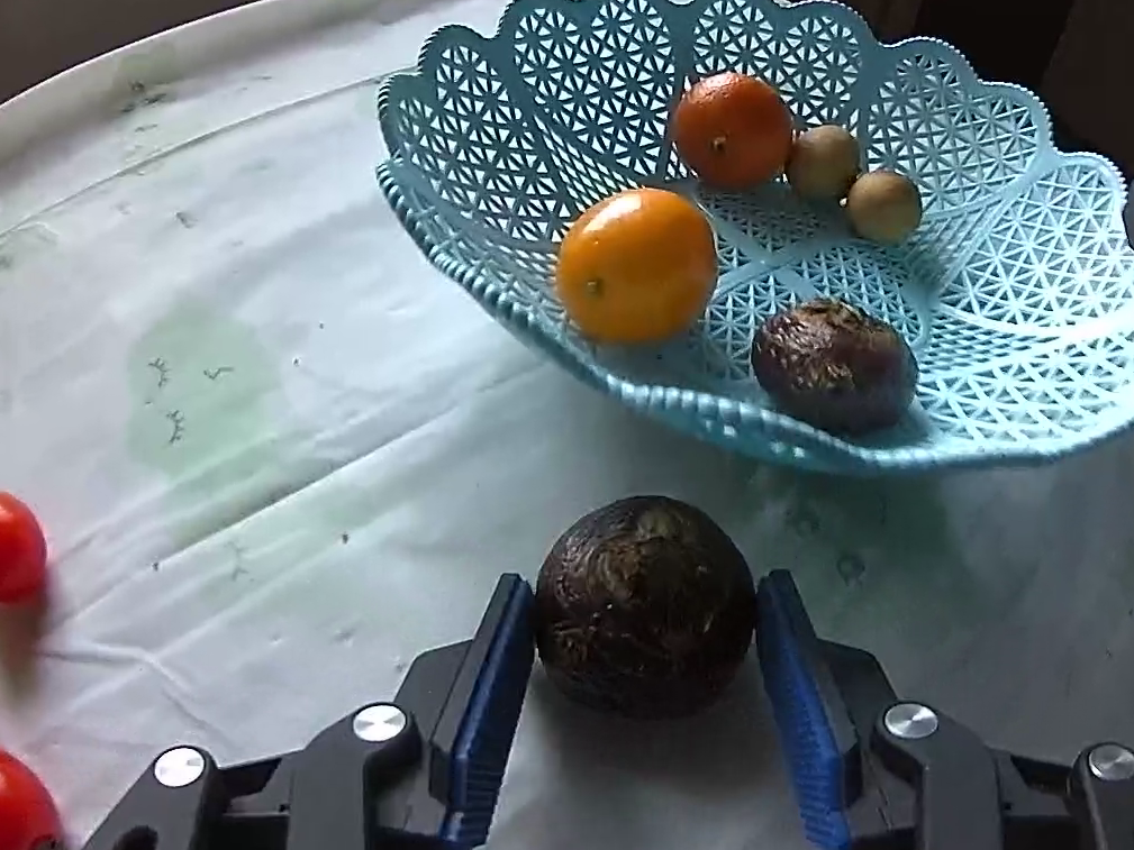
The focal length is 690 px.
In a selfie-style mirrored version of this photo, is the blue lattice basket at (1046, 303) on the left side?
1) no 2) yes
2
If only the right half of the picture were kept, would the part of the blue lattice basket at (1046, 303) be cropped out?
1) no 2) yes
1
